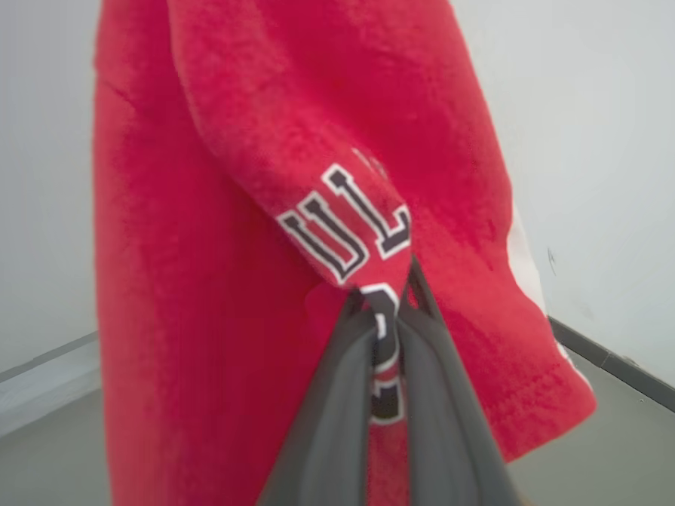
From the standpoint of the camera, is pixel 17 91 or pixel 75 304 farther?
pixel 75 304

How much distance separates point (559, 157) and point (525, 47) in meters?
0.203

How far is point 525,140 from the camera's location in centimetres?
68.2

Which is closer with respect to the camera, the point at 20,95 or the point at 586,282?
the point at 20,95

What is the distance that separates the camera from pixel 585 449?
0.531 metres

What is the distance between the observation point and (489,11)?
2.207 feet

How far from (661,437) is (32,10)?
110.4 cm

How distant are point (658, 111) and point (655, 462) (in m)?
0.546

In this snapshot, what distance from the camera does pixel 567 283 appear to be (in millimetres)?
689

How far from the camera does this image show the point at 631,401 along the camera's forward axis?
0.620m

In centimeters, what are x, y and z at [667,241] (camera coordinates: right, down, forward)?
(52.2, -2.0, 53.1)

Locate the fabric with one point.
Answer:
(204, 282)

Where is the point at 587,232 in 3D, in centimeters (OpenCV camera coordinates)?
(45.4, -3.9, 63.2)

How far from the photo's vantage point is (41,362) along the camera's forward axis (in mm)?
623

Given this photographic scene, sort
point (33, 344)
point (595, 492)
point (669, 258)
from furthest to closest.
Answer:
point (33, 344) > point (669, 258) > point (595, 492)

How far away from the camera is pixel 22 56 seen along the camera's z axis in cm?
49.2

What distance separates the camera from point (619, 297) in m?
0.613

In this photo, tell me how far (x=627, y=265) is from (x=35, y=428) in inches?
39.06
